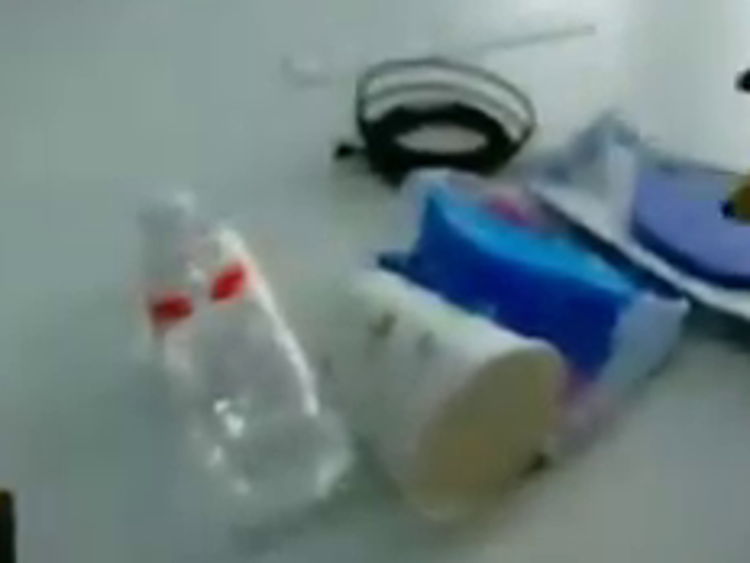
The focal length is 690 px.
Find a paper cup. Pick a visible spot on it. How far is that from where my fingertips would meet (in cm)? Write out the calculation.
Where the fingertips would meet: pixel (384, 475), depth ≈ 12.4 cm
Paper cup: pixel (447, 396), depth ≈ 20.1 cm
Ahead = object depth - fingertip depth = 20.1 - 12.4 = 7.7 cm
Right of the fingertips ≈ 1.7 cm
Down from the fingertips ≈ 0.6 cm
Straight-line distance = √(ahead² + right² + down²) = √(7.7² + 1.7² + 0.6²) = 7.9 cm
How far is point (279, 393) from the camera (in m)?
0.227
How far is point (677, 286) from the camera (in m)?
0.304
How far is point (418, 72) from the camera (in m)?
0.539
